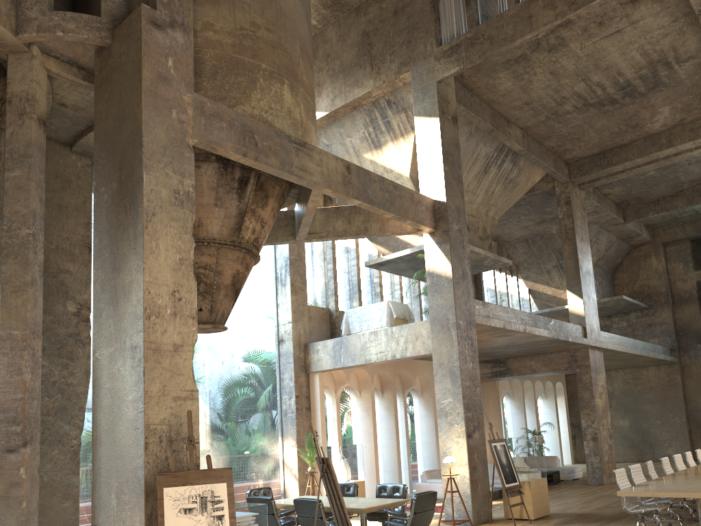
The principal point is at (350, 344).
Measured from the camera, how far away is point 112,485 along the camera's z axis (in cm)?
611

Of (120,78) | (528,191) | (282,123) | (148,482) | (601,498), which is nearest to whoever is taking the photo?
(148,482)

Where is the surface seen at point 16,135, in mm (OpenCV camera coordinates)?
(-3770, -2356, 6782)

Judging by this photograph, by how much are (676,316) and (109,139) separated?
23.6 m

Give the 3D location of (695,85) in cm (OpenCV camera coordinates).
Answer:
(804, -603, 1404)

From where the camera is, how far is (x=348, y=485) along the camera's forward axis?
11.2m

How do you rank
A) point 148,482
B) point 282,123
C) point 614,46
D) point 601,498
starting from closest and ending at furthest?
point 148,482 < point 282,123 < point 614,46 < point 601,498

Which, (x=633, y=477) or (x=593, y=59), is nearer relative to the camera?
(x=633, y=477)

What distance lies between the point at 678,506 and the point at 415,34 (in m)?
10.7

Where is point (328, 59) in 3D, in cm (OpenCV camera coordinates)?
(-52, -684, 1444)

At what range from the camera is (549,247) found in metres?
23.1

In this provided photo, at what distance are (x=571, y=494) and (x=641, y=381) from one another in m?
11.9

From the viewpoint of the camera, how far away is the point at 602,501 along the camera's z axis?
1330 cm

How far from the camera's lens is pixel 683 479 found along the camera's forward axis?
970 cm

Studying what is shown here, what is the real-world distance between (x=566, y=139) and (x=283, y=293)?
8783 mm

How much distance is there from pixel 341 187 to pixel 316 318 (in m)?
5.89

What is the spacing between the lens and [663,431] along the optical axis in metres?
24.0

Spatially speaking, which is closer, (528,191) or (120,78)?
(120,78)

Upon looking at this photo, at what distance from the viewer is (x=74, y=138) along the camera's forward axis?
9123mm

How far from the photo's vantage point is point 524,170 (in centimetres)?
1723

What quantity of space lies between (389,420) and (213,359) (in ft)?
133

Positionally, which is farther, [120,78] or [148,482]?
[120,78]

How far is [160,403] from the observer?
19.5 feet
